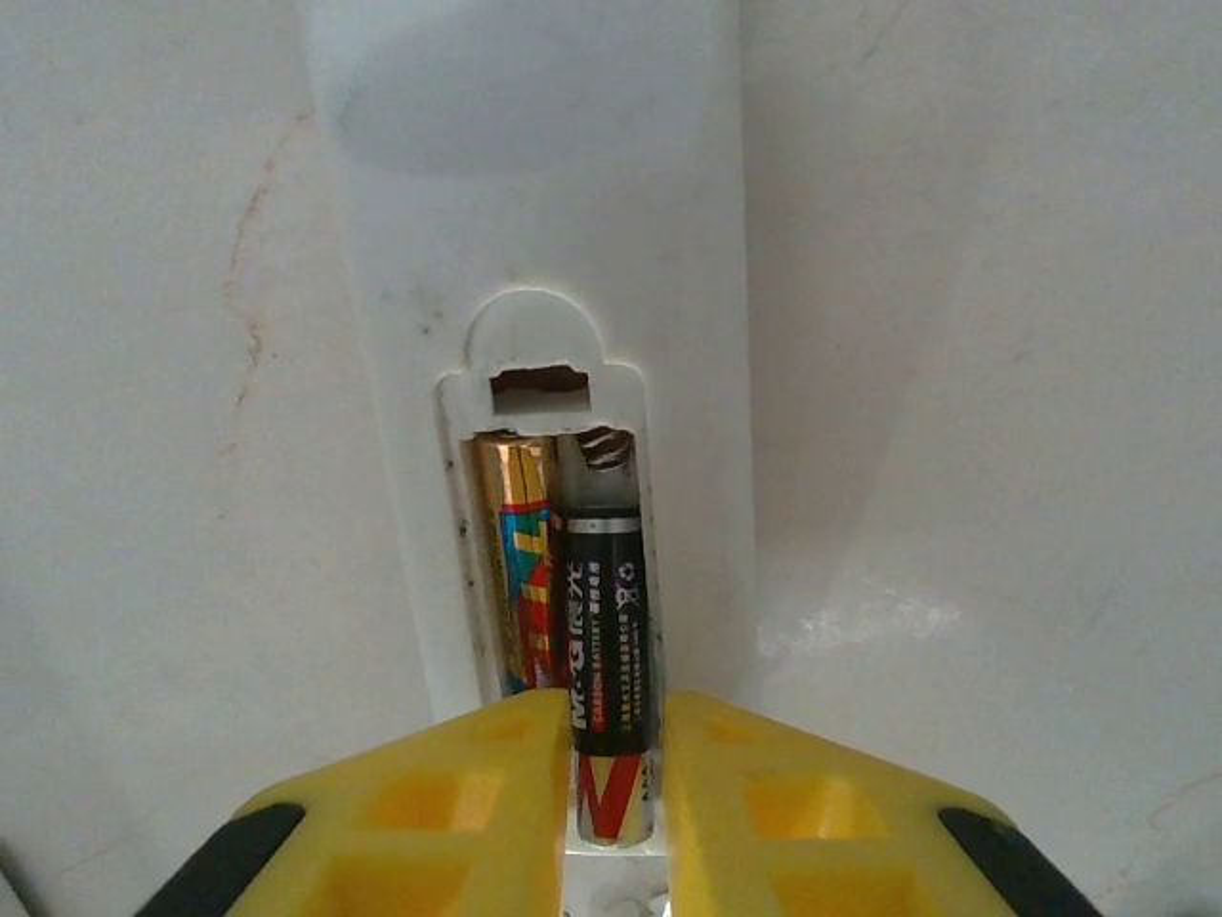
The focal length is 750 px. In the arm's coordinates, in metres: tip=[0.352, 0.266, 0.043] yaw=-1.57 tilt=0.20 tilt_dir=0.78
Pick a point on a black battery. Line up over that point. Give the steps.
Black battery: pixel (608, 633)
Where the gripper would land: (621, 712)
Offset right in the picture ≈ -0.002 m
Offset up in the picture ≈ 0.010 m
Picture right, in the arm's axes = (cos(yaw), sin(yaw)) = (cos(-1.57), sin(-1.57)) = (0.001, -1.000)
Picture up, in the arm's axes = (-sin(yaw), cos(yaw)) = (1.000, 0.001)
Move = offset right * picture right + offset up * picture up = -0.002 * (0.001, -1.000) + 0.010 * (1.000, 0.001) = (0.010, 0.002) m
Goal = tip + move = (0.352, 0.266) + (0.010, 0.002) = (0.362, 0.268) m
Length of the move = sqrt(0.010^2 + 0.002^2) = 0.010 m
Lined up to begin with (within 0.02 m)? 0.010 < 0.02, so yes
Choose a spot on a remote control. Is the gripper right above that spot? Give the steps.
Remote control: pixel (556, 230)
Where the gripper would land: (621, 712)
Offset right in the picture ≈ -0.008 m
Offset up in the picture ≈ 0.059 m
Picture right, in the arm's axes = (cos(yaw), sin(yaw)) = (cos(-1.57), sin(-1.57)) = (0.001, -1.000)
Picture up, in the arm's axes = (-sin(yaw), cos(yaw)) = (1.000, 0.001)
Move = offset right * picture right + offset up * picture up = -0.008 * (0.001, -1.000) + 0.059 * (1.000, 0.001) = (0.059, 0.008) m
Goal = tip + move = (0.352, 0.266) + (0.059, 0.008) = (0.411, 0.274) m
Length of the move = sqrt(0.059^2 + 0.008^2) = 0.060 m
Lined up (within 0.02 m)? 0.060 >= 0.02, so no
